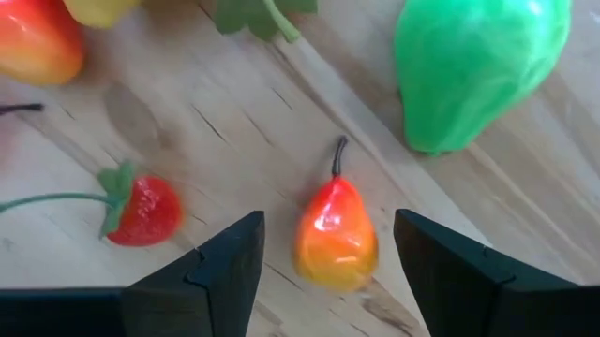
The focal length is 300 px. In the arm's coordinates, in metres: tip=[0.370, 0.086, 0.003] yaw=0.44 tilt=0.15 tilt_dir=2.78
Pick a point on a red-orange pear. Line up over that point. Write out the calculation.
Red-orange pear: at (335, 237)
Going straight down, the gripper lands at: (335, 219)
Error right in the image ≈ 0.000 m
Error up in the image ≈ 0.000 m
Image right, in the arm's axes = (cos(yaw), sin(yaw)) = (cos(0.44), sin(0.44)) = (0.905, 0.426)
Image up, in the arm's axes = (-sin(yaw), cos(yaw)) = (-0.426, 0.905)
Move = error right · image right + error up · image up = 0.000 · (0.905, 0.426) + 0.000 · (-0.426, 0.905) = (0.000, 0.000) m
New position = tip + move = (0.370, 0.086) + (0.000, 0.000) = (0.370, 0.086) m
Length of the move = √(0.000² + 0.000²) = 0.000 m
Lined up already (within 0.02 m)? 0.000 < 0.02, so yes
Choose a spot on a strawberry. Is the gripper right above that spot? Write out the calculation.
Strawberry: at (142, 211)
Going straight down, the gripper lands at: (335, 219)
Error right in the image ≈ -0.067 m
Error up in the image ≈ 0.005 m
Image right, in the arm's axes = (cos(yaw), sin(yaw)) = (cos(0.44), sin(0.44)) = (0.905, 0.426)
Image up, in the arm's axes = (-sin(yaw), cos(yaw)) = (-0.426, 0.905)
Move = error right · image right + error up · image up = -0.067 · (0.905, 0.426) + 0.005 · (-0.426, 0.905) = (-0.063, -0.024) m
New position = tip + move = (0.370, 0.086) + (-0.063, -0.024) = (0.307, 0.062) m
Length of the move = √((-0.063)² + (-0.024)²) = 0.067 m
Lined up (within 0.02 m)? 0.067 ≥ 0.02, so no
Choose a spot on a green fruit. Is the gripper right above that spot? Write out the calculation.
Green fruit: at (478, 65)
Going straight down, the gripper lands at: (335, 219)
Error right in the image ≈ 0.038 m
Error up in the image ≈ 0.053 m
Image right, in the arm's axes = (cos(yaw), sin(yaw)) = (cos(0.44), sin(0.44)) = (0.905, 0.426)
Image up, in the arm's axes = (-sin(yaw), cos(yaw)) = (-0.426, 0.905)
Move = error right · image right + error up · image up = 0.038 · (0.905, 0.426) + 0.053 · (-0.426, 0.905) = (0.012, 0.064) m
New position = tip + move = (0.370, 0.086) + (0.012, 0.064) = (0.382, 0.150) m
Length of the move = √(0.012² + 0.064²) = 0.065 m
Lined up (within 0.02 m)? 0.065 ≥ 0.02, so no
